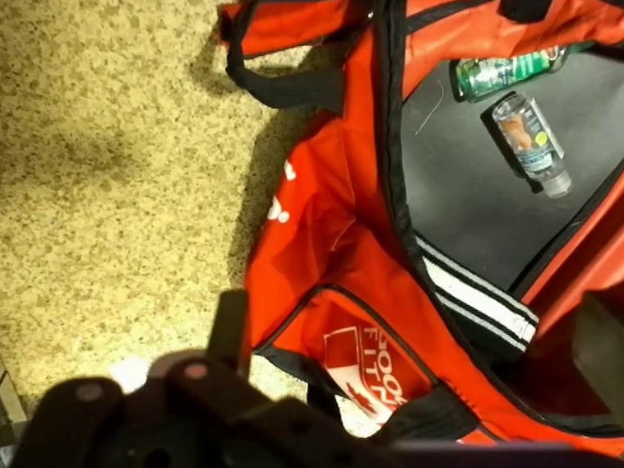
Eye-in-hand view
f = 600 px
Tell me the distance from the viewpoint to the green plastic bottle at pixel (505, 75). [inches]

Approximately 19.4 inches

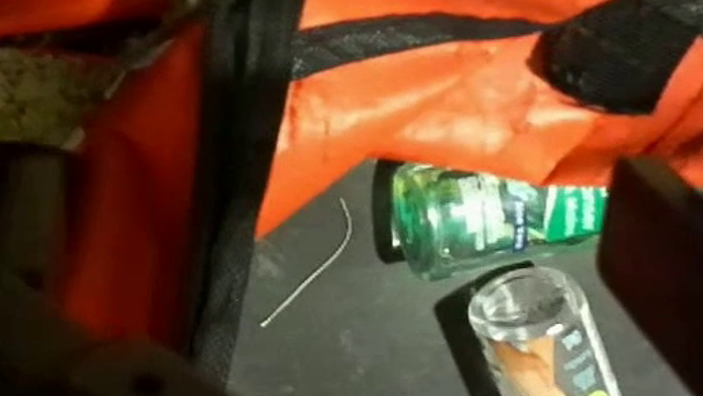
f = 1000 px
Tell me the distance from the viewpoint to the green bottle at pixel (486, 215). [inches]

Approximately 12.2 inches

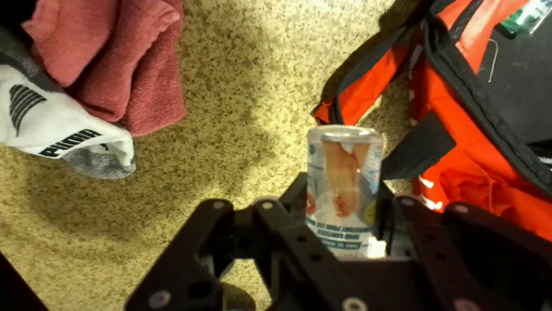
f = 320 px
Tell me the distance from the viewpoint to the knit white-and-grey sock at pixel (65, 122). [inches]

Approximately 10.0 inches

